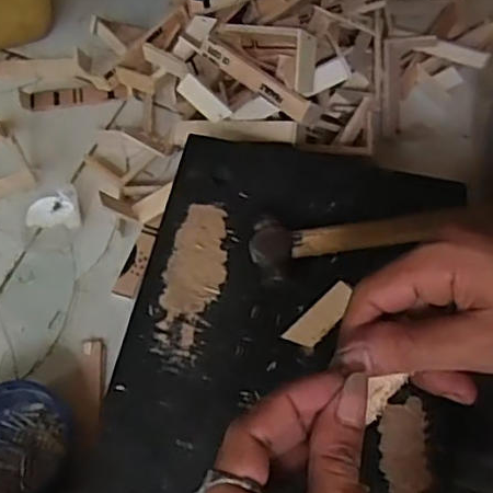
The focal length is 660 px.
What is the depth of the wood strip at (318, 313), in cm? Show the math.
Opposite edges: (294, 344), (351, 286)
Real size ≈ 5.1 cm
Size in pixels = sqrt((351 - 294)^2 + (344 - 286)^2) = 81 px
Distance = focal length * real size / size in pixels = 660 * 5.1 / 81 = 41.6 cm
